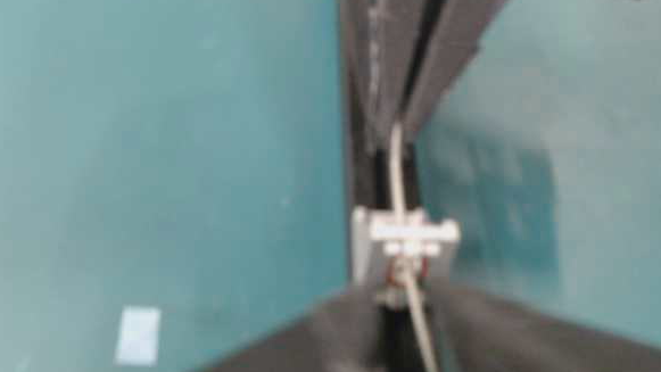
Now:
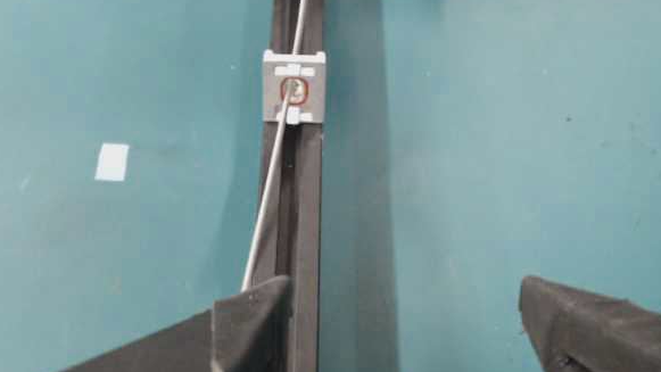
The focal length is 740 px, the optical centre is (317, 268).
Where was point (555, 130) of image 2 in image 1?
out of view
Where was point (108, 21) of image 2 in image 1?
[126, 140]
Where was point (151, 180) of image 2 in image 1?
[192, 361]
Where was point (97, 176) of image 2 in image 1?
[121, 357]
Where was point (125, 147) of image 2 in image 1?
[156, 313]
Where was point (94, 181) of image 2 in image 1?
[118, 364]
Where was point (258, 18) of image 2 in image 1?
[310, 137]
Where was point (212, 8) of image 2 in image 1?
[253, 124]
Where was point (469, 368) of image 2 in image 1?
out of view
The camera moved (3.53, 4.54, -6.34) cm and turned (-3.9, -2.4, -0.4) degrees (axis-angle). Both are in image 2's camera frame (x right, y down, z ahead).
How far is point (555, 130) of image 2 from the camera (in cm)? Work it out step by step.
In image 1: out of view, so can't triangulate
Depth ~ 30.0 cm
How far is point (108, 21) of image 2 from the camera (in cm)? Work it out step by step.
In image 1: (126, 140)
Lens distortion: small
Without the rotation = (126, 140) rotated by (3.9, 2.4, 0.4) degrees = (157, 88)
Parallax in y = 88 - 21 = 67 px
Pixels from centre = 88 - 268 = -180 px
Depth = (focal length * move down - pixels from centre * move ahead) / parallax = (740 * 4.54 - (-180) * (-6.34)) / 67 = (3359.6 - 1141.2) / 67 = 2218.4 / 67 = 33.1 cm
